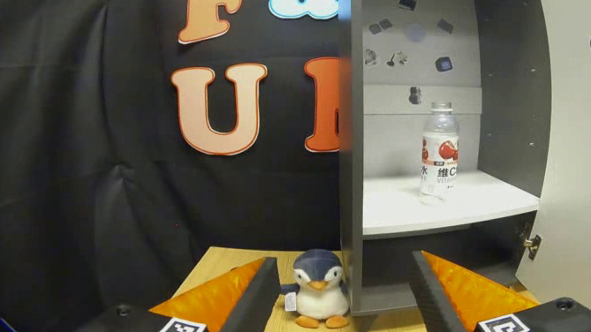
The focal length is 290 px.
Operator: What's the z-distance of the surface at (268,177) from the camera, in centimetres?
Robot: The camera is 90 centimetres from the surface at (268,177).
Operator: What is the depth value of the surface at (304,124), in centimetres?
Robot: Depth: 84 centimetres.
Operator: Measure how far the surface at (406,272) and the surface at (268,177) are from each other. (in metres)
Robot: It comes to 0.53 metres.
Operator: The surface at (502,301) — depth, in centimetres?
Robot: 8 centimetres.
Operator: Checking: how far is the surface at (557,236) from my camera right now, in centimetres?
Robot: 31 centimetres from the camera.
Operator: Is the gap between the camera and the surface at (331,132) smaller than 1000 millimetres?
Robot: yes
